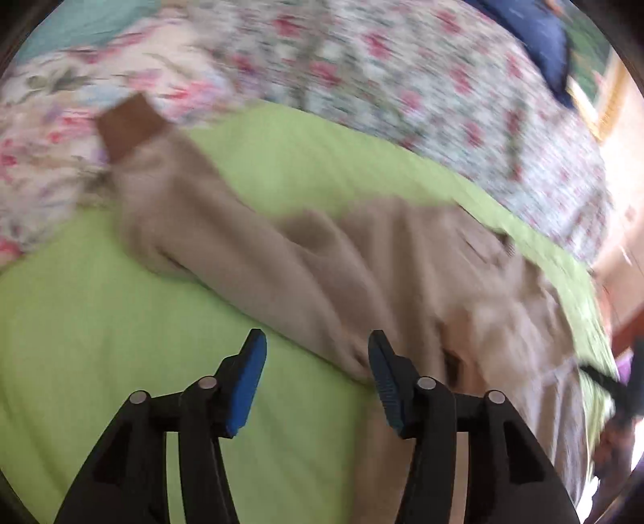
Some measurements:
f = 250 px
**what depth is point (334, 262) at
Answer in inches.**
8.0 in

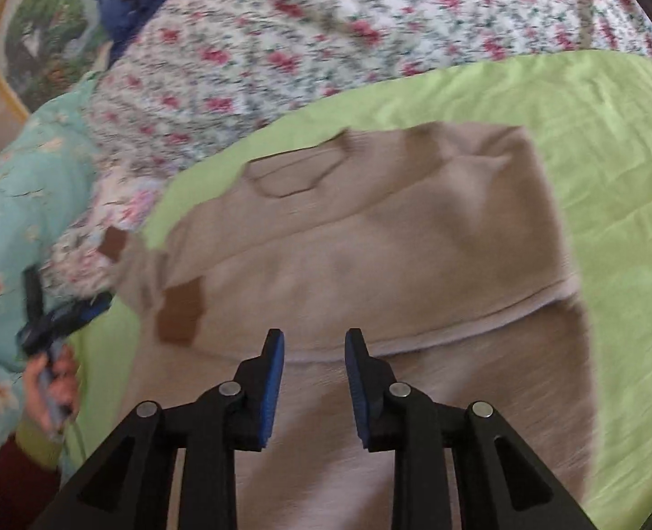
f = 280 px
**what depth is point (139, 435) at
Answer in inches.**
1.9 in

